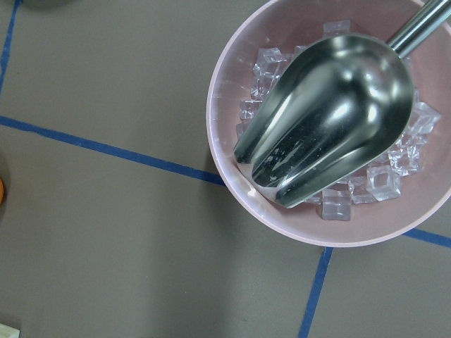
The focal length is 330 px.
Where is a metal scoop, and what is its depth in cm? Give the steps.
Location: (337, 108)
Opposite edges: (317, 42), (387, 148)
Size in the image = √((387 - 317)² + (148 - 42)²) = 127 px
Actual size ≈ 9.4 cm
Depth = focal length · actual size / size in the image = 330 · 9.4 / 127 = 24.4 cm
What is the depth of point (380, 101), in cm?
23.6
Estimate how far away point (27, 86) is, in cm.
36.7
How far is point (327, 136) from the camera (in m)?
0.255
